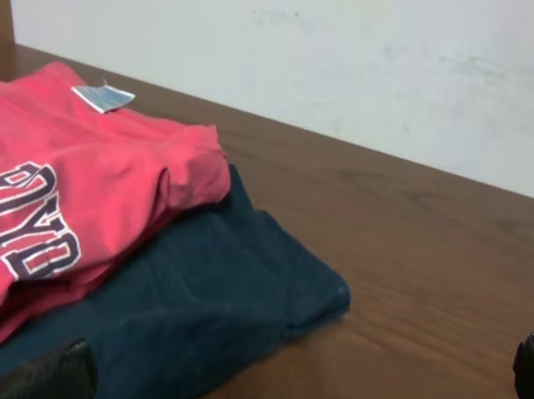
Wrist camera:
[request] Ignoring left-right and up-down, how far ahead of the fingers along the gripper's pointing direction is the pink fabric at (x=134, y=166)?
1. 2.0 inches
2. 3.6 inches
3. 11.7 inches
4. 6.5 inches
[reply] 4
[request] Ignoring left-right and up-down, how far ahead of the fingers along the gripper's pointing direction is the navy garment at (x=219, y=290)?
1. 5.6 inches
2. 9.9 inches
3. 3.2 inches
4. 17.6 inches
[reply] 1
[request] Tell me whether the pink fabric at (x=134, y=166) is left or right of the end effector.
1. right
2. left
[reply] 2
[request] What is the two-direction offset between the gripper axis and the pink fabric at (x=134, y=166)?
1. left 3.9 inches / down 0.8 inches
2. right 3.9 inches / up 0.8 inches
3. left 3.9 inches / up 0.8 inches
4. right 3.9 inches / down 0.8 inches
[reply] 1
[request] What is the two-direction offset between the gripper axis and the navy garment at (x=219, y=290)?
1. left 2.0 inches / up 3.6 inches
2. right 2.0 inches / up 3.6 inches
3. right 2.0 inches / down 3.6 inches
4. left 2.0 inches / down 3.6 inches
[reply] 4
